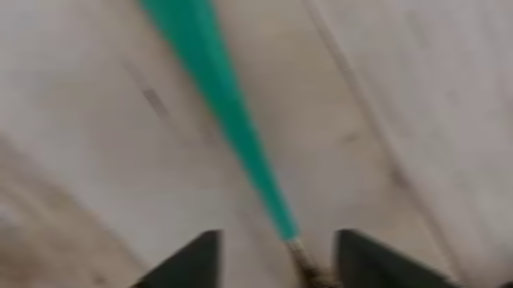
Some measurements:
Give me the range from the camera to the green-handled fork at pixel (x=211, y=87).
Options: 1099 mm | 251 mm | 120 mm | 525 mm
120 mm
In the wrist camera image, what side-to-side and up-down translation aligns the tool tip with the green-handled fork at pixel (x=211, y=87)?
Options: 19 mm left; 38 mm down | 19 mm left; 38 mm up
19 mm left; 38 mm up
